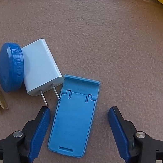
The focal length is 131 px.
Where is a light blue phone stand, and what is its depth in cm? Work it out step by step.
Location: (73, 118)
Opposite edges: (55, 111), (92, 120)
Size in pixels = sqrt((92 - 55)^2 + (120 - 111)^2) = 38 px
Physical size: about 3.6 cm
Depth = focal length * physical size / size in pixels = 131 * 3.6 / 38 = 12.4 cm
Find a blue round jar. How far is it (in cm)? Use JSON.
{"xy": [11, 67], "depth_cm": 10.0}
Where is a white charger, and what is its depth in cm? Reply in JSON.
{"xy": [41, 66], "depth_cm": 11.4}
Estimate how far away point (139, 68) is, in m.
0.136
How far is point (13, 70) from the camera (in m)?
0.100
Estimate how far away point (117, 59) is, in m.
0.139
